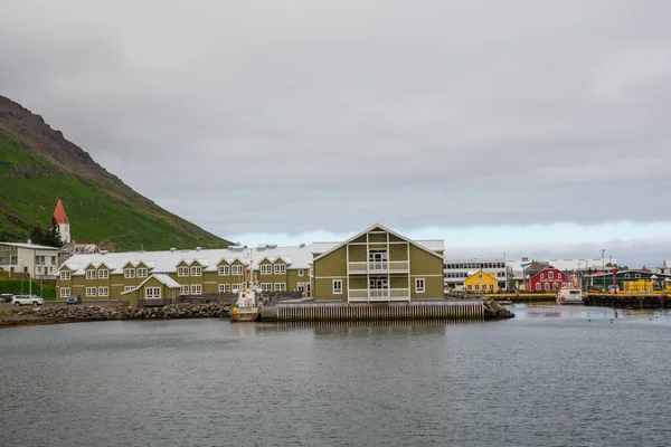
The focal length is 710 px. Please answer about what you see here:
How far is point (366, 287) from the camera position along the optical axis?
7619 centimetres

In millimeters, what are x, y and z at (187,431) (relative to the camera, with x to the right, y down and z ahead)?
(-5675, 7988, 27234)

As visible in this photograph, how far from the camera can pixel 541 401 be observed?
3103 cm

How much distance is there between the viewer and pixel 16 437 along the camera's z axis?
26953mm

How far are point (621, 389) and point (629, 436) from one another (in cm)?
908

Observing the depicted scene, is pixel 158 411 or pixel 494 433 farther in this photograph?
pixel 158 411

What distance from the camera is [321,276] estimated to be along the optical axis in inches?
3024

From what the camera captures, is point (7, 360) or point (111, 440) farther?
point (7, 360)

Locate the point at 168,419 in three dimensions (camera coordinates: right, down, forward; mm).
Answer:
(-6914, 8116, 29406)

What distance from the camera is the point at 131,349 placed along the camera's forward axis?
2184 inches

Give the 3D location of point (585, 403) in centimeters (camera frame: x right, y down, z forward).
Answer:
(1069, 773, 3042)

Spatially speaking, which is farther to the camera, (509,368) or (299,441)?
(509,368)

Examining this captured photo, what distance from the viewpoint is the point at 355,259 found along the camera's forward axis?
75688 millimetres

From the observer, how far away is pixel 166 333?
6962cm

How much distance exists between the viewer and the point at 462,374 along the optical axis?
126ft

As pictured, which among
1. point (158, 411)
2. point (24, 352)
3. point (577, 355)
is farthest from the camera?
point (24, 352)

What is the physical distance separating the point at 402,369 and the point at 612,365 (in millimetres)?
12213

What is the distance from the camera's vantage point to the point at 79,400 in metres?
33.9

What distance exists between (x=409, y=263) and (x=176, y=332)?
990 inches

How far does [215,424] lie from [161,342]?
33.5 m

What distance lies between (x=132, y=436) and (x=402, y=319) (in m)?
48.8

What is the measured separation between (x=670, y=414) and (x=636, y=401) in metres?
2.44

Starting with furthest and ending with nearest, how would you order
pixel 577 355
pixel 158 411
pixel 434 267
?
pixel 434 267 > pixel 577 355 > pixel 158 411
